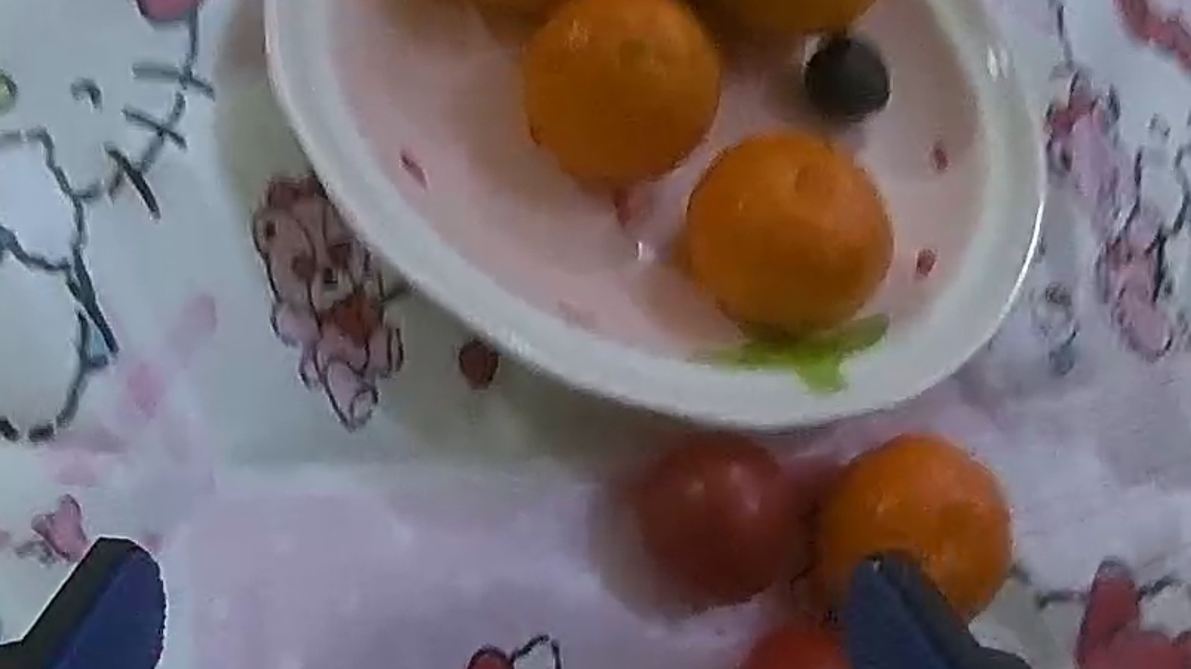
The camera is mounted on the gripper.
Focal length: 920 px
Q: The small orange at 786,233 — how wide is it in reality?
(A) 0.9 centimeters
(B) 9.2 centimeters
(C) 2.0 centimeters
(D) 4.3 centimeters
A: (D) 4.3 centimeters
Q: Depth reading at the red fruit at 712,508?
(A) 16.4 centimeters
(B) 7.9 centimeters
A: (A) 16.4 centimeters
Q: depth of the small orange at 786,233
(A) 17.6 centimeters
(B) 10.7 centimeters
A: (A) 17.6 centimeters
